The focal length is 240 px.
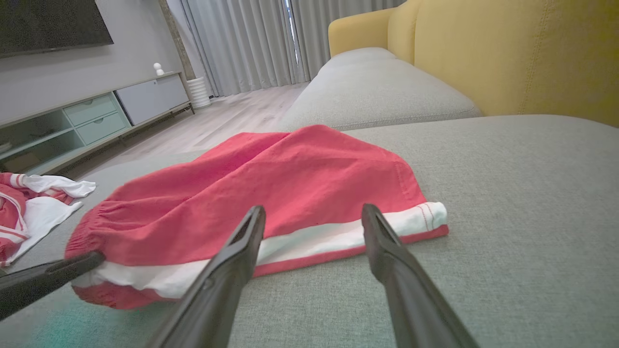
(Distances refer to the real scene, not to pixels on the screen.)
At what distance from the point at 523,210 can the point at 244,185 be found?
248 millimetres

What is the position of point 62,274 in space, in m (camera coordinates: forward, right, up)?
(0.150, -0.164, -0.054)

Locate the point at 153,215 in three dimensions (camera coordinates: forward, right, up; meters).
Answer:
(0.204, -0.136, -0.019)

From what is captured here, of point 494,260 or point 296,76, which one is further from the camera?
point 296,76

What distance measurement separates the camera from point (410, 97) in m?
0.629

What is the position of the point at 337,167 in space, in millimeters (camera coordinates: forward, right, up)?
(232, 27, 25)

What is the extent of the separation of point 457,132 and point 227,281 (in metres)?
0.396

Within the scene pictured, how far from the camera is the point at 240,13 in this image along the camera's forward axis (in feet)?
10.598

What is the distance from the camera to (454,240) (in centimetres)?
19.1

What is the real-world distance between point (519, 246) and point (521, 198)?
2.49 inches

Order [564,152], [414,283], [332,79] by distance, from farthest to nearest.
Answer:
[332,79] > [564,152] > [414,283]

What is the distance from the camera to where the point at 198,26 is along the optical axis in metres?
3.381

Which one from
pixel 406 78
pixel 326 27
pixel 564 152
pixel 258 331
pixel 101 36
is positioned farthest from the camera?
pixel 326 27

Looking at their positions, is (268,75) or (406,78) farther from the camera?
(268,75)

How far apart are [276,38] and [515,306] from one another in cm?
395.9

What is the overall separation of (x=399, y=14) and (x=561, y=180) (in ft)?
6.592

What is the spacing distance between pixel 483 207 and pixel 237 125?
216.0 centimetres

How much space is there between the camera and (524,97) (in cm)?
49.5

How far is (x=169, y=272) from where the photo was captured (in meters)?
0.184

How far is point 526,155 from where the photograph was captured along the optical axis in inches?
10.73

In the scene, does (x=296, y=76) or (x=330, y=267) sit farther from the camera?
(x=296, y=76)

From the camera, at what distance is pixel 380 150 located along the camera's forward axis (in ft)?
0.834

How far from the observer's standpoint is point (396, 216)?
202 mm
